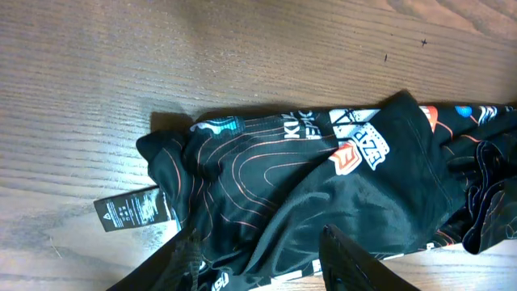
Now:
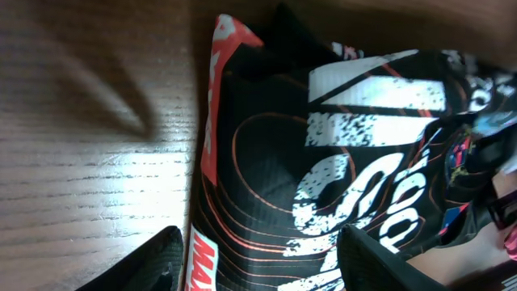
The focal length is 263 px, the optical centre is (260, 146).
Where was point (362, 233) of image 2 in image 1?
on the gripper
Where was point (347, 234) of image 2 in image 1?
on the gripper
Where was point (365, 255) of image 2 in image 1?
on the gripper
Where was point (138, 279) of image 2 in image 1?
on the gripper
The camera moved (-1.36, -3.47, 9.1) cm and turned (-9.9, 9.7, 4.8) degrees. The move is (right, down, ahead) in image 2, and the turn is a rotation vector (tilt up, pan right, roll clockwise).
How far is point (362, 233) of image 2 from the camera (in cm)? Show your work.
Same point in image 1: it moves with the camera, so can't triangulate
Depth ~ 8.3 cm
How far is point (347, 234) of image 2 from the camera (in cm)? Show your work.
Same point in image 1: it moves with the camera, so can't triangulate
Depth ~ 8.7 cm
